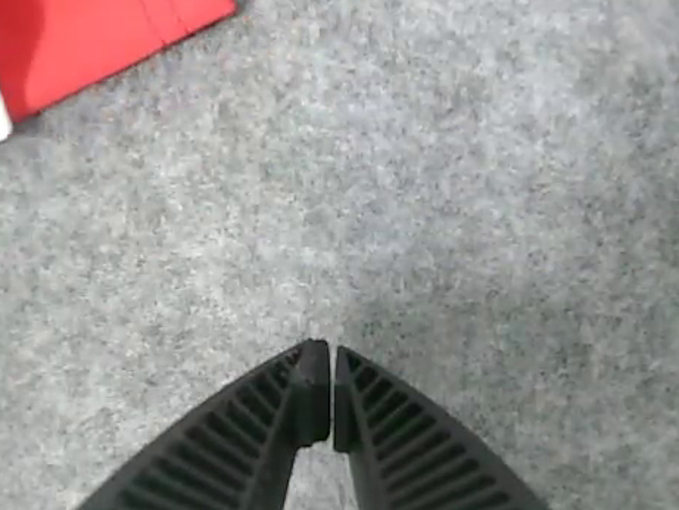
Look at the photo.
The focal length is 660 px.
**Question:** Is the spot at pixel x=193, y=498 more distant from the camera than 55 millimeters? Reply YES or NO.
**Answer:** YES

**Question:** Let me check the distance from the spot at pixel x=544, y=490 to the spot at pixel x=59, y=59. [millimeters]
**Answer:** 137 millimeters

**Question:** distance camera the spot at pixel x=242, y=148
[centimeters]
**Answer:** 15 centimeters

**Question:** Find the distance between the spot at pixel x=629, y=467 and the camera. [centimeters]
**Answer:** 13 centimeters

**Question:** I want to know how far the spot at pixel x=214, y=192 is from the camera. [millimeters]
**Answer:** 147 millimeters

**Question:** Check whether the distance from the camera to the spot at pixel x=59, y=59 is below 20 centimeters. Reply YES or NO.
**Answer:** YES

